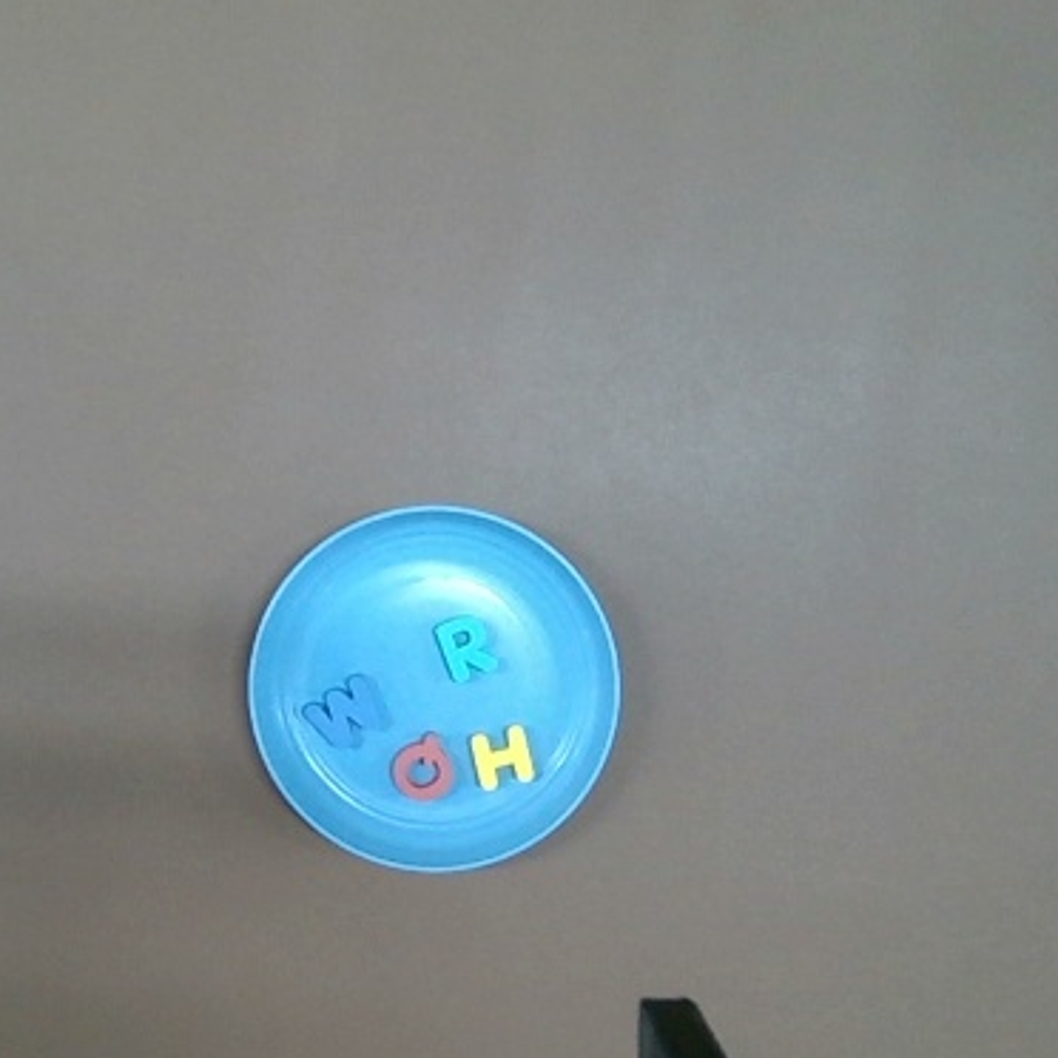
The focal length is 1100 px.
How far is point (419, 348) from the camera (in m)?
0.592
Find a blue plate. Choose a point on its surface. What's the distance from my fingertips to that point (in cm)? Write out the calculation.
Where the fingertips would meet: pixel (318, 1016), depth ≈ 16.4 cm
Blue plate: pixel (430, 655), depth ≈ 60.5 cm
Forward = object depth − fingertip depth = 60.5 − 16.4 = 44.1 cm
Right of the fingertips ≈ 3.2 cm
Down from the fingertips ≈ -3.8 cm
Distance = √(forward² + right² + down²) = √(44.1² + 3.2² + (-3.8)²) = 44.4 cm
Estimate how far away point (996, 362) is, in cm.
57.4
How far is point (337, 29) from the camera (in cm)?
57.6
